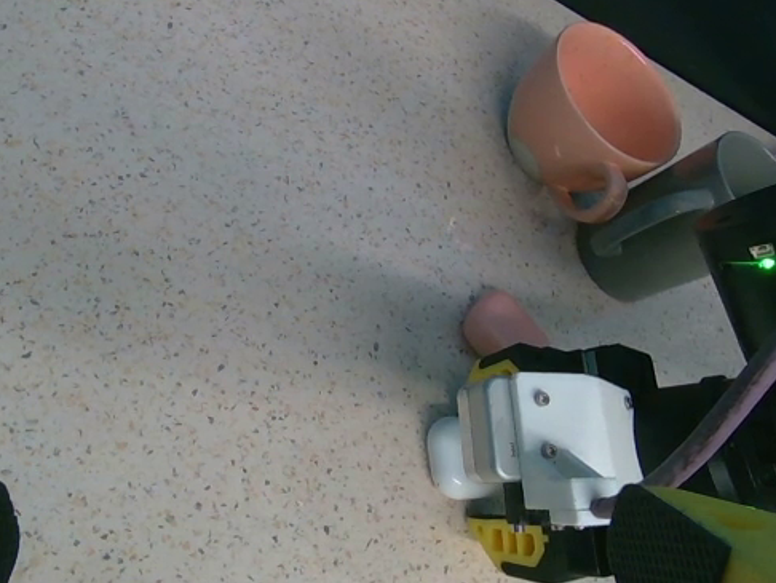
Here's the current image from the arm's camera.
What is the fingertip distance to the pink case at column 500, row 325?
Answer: 31.2 cm.
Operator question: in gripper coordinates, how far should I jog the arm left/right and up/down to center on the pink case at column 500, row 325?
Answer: Right: 11.5 cm; down: 12.1 cm.
